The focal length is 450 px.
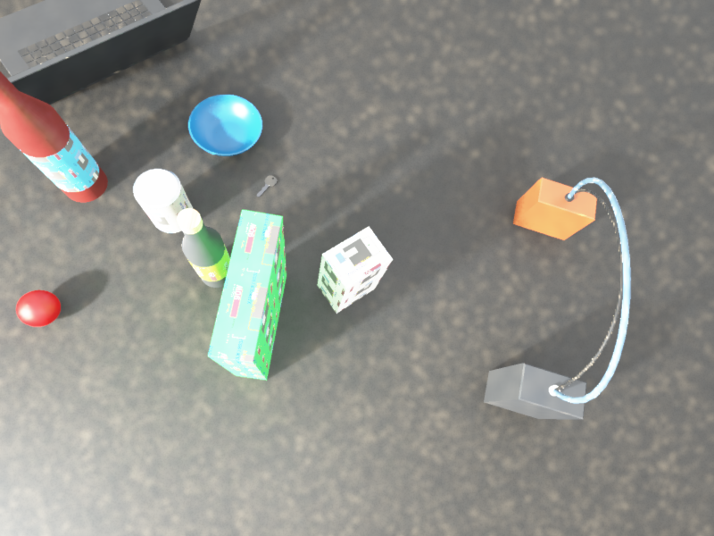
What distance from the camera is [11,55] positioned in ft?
2.892

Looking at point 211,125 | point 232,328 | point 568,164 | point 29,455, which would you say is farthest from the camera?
point 568,164

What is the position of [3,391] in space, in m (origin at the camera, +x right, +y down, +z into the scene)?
(-0.560, 0.196, 0.707)

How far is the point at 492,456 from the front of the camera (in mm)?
773

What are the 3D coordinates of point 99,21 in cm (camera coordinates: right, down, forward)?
(-53.7, -51.2, 93.2)

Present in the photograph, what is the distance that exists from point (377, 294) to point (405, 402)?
200 millimetres

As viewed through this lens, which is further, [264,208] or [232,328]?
[264,208]

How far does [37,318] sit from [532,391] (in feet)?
2.549

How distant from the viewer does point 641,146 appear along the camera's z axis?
1.033 meters

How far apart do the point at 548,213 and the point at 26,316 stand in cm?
91.3

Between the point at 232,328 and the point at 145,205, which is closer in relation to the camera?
the point at 232,328

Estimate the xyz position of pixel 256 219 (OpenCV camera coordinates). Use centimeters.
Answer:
(-12.9, -6.2, 57.3)

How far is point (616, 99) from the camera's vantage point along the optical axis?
106.8cm

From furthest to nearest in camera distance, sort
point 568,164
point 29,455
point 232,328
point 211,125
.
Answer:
point 568,164, point 211,125, point 29,455, point 232,328

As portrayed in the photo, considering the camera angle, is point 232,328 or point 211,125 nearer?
point 232,328

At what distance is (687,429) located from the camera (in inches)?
32.84

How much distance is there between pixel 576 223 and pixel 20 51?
1.142 m

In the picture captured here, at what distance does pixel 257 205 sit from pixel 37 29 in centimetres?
58.7

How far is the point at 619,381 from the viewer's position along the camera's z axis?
0.846 metres

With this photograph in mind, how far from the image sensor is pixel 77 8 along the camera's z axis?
0.936 metres

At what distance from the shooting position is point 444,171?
3.091 ft

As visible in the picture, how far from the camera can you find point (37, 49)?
0.893 m

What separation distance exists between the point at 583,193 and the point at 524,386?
39.9 cm
